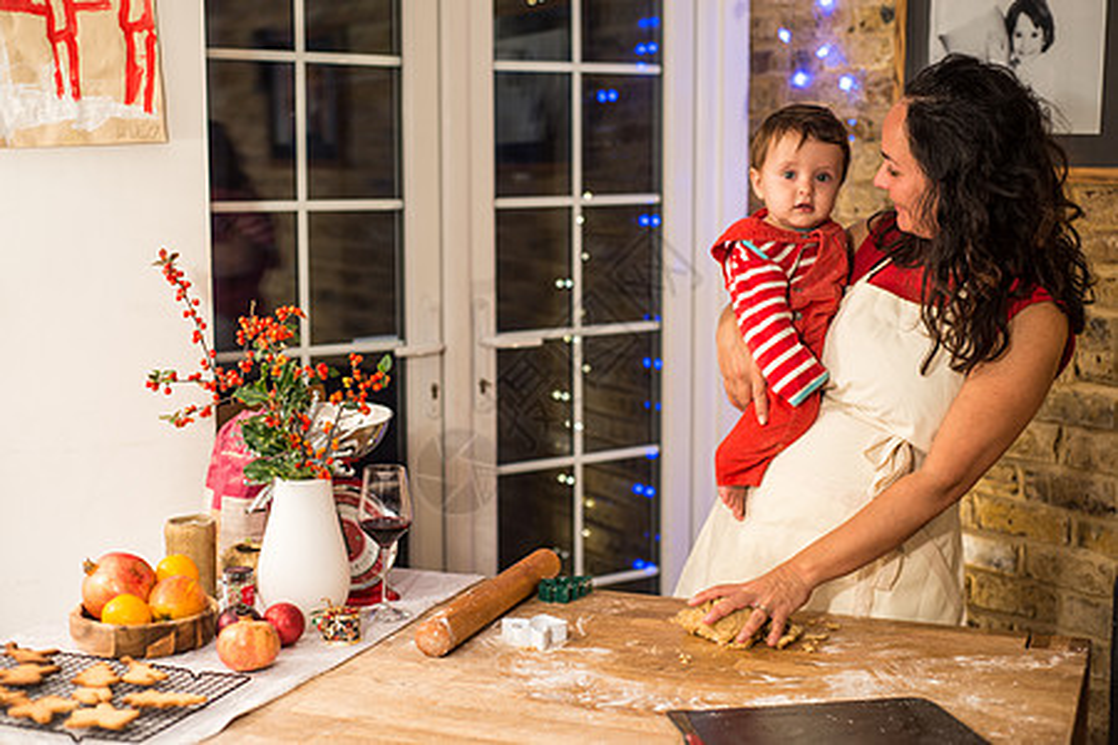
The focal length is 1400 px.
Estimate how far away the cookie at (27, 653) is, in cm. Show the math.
Opposite edges: (2, 647), (54, 657)
True span ≈ 7.6 cm
Span in the image = √((54 − 2)² + (657 − 647)²) = 53 px
Distance = focal length × true span / span in the image = 1400 × 7.6 / 53 = 200.8 cm
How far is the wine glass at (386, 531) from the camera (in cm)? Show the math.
Opposite edges: (386, 464), (386, 621)
True span ≈ 26.0 cm
Span in the image = 621 − 464 = 157 px
Distance = focal length × true span / span in the image = 1400 × 26.0 / 157 = 231.8 cm
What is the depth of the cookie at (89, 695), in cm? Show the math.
Opposite edges: (71, 695), (113, 696)
True span ≈ 5.6 cm
Span in the image = √((113 − 71)² + (696 − 695)²) = 42 px
Distance = focal length × true span / span in the image = 1400 × 5.6 / 42 = 186.7 cm
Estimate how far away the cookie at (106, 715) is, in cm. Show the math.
Opposite edges: (69, 715), (137, 717)
True span ≈ 8.8 cm
Span in the image = √((137 − 69)² + (717 − 715)²) = 68 px
Distance = focal length × true span / span in the image = 1400 × 8.8 / 68 = 181.2 cm
